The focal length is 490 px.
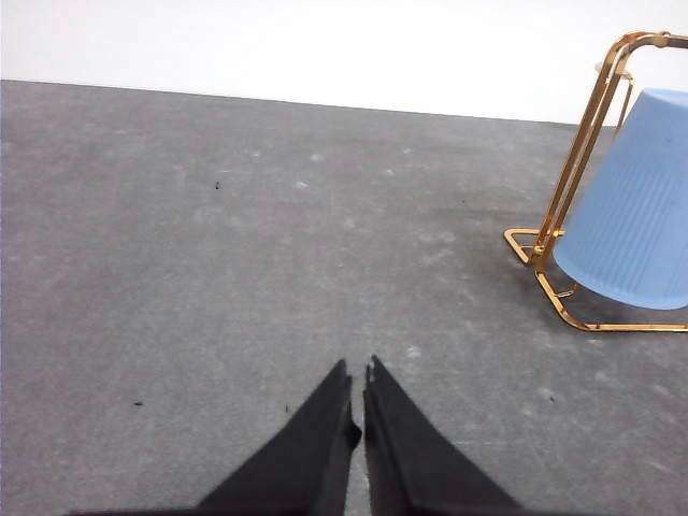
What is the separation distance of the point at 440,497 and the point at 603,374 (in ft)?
0.872

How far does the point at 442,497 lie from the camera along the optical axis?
0.070m

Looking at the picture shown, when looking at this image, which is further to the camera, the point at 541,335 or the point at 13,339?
the point at 541,335

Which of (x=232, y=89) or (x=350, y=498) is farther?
(x=232, y=89)

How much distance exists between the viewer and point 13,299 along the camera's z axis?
293 millimetres

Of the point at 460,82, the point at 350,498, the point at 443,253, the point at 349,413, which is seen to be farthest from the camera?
the point at 460,82

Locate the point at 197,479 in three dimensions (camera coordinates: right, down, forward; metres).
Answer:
(-0.069, 0.096, 0.212)

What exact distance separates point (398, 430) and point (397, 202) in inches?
15.08

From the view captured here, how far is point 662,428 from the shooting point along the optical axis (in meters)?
0.265

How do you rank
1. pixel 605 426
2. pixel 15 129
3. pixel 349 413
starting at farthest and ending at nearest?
pixel 15 129, pixel 605 426, pixel 349 413

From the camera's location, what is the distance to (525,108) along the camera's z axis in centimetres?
72.6

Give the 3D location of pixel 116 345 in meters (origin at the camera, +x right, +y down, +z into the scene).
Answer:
(-0.133, 0.049, 0.272)

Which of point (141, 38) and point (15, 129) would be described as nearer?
point (15, 129)

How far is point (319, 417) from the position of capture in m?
0.094

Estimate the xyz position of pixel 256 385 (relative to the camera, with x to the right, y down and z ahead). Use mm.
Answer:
(-54, 68, 259)

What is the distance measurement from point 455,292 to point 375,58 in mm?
443

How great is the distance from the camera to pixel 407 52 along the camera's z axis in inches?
26.42

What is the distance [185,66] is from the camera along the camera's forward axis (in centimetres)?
65.8

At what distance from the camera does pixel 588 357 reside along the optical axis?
0.307 m

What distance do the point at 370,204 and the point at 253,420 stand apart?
0.255 meters

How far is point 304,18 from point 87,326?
507 mm

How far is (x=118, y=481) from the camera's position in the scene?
0.208 meters

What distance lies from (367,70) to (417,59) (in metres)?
0.071
